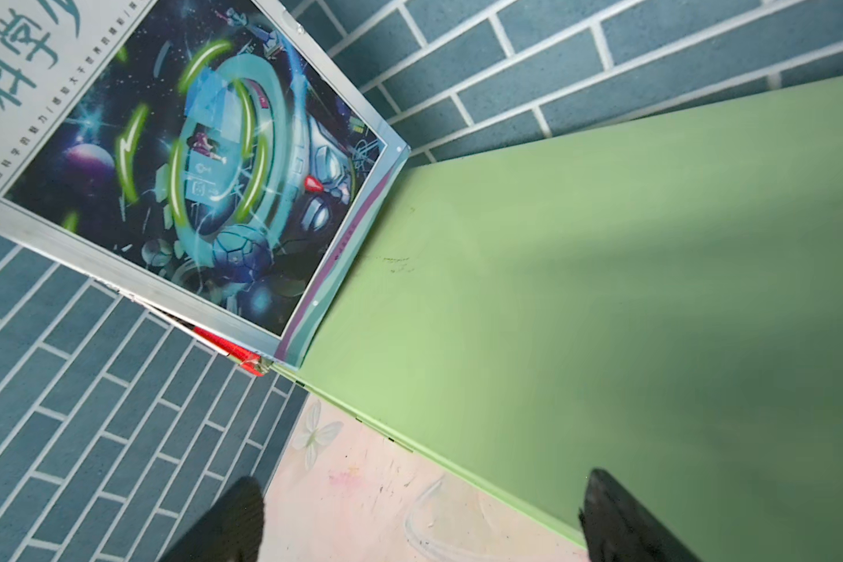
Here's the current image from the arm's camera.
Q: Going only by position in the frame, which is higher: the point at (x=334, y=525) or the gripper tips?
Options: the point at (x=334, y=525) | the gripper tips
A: the gripper tips
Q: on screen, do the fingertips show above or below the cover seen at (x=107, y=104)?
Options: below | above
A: below
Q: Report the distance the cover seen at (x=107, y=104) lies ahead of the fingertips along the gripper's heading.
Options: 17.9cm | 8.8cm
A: 17.9cm
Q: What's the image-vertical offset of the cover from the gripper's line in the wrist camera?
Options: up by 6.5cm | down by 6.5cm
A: up by 6.5cm
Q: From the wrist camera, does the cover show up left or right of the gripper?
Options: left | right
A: left
